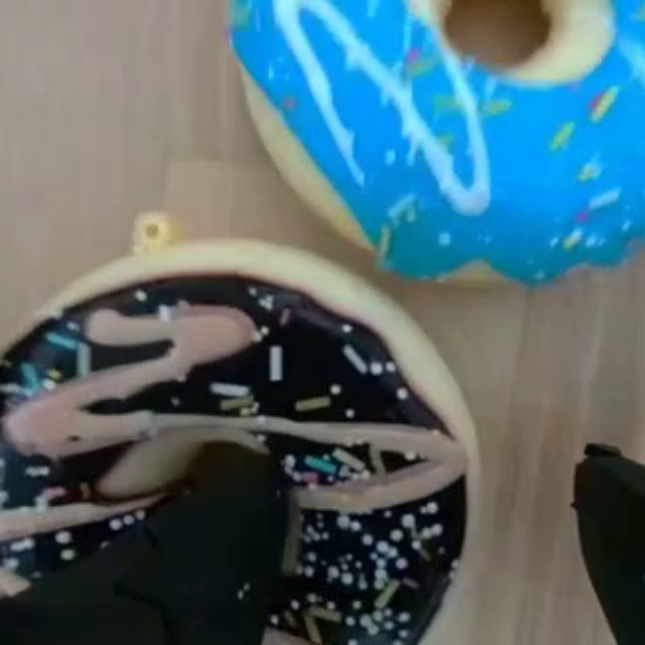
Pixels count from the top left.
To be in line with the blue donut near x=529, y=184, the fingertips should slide 0.5in to the right.
